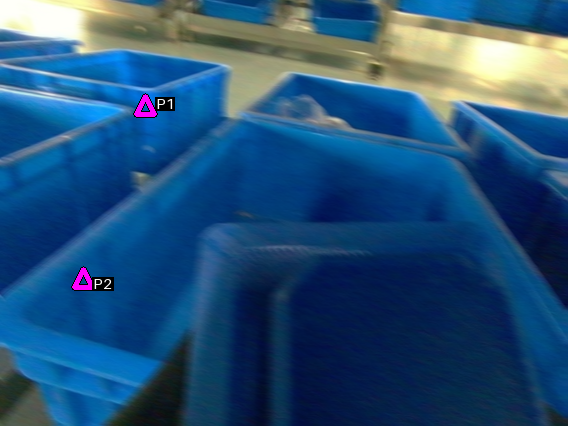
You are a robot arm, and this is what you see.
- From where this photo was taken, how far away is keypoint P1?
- Approximately 608 millimeters.
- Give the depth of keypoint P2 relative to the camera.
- It's about 223 millimeters away.
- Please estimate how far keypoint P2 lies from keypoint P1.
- About 466 millimeters, straight-line.
